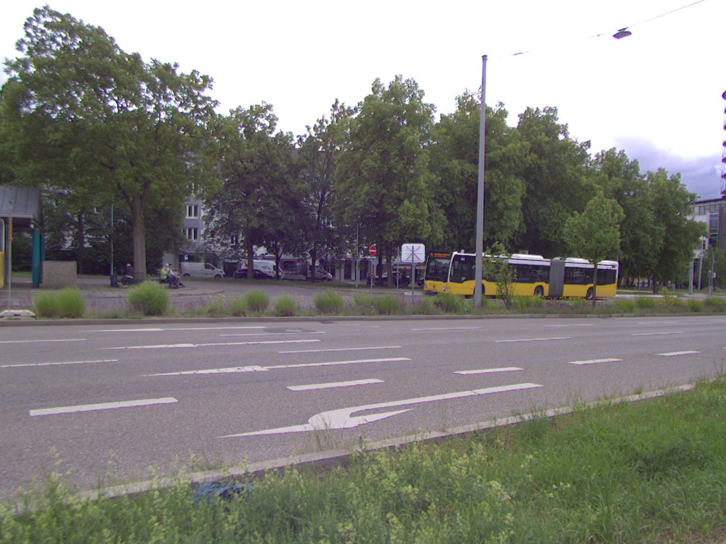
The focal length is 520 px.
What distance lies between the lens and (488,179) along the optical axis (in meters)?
39.2

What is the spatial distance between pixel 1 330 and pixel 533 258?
34.3 meters

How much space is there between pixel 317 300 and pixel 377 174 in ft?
67.2

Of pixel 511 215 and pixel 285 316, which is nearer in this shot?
pixel 285 316

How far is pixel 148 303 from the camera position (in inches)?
595

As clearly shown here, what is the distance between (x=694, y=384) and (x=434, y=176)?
30906 millimetres

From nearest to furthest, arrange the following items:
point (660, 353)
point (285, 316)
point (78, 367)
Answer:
point (78, 367) < point (660, 353) < point (285, 316)

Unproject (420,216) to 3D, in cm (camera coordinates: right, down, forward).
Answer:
(384, -364, 3640)

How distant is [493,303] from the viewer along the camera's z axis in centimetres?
2363

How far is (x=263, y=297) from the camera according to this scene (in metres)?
17.6

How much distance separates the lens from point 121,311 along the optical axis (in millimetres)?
14185

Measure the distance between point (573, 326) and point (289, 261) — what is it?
43926 millimetres

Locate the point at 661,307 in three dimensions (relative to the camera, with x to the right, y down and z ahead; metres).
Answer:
(16.37, 1.91, 30.43)

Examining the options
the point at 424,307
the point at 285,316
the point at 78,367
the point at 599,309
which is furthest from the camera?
the point at 599,309

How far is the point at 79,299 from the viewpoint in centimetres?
1379

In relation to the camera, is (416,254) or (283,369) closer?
(283,369)

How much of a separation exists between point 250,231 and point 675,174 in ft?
169

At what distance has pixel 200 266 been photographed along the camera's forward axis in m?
53.8

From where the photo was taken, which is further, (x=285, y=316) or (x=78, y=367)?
(x=285, y=316)

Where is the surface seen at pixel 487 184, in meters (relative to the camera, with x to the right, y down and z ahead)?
(8.99, -6.14, 39.16)

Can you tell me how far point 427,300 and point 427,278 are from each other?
47.0 ft

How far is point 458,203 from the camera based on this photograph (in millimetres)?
40224

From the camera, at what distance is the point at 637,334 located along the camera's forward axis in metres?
15.0
